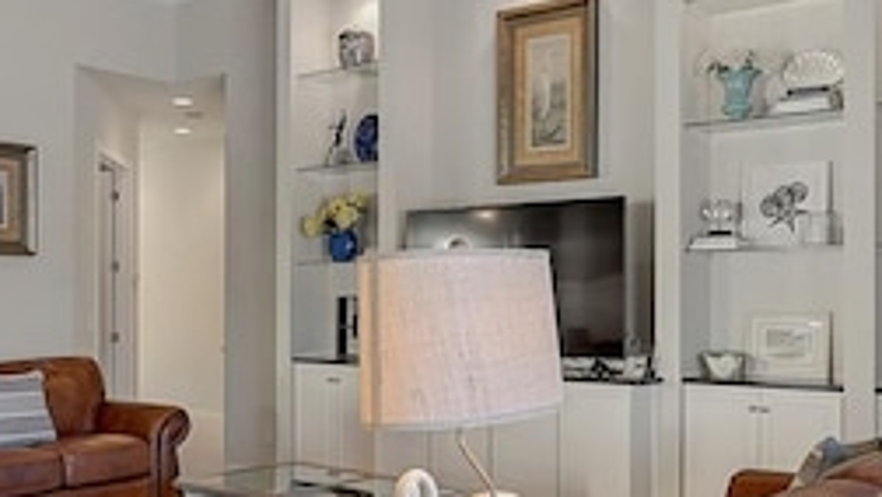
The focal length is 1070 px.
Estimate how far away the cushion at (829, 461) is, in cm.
290.8
